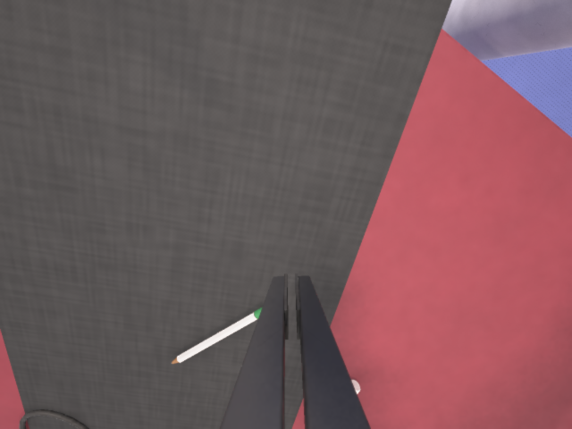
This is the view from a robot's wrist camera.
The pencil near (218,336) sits 10.1 in from the camera.
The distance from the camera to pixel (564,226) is 8.7 in.
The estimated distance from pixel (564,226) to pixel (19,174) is 16.6 in.
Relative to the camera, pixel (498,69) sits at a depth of 31.7 in.
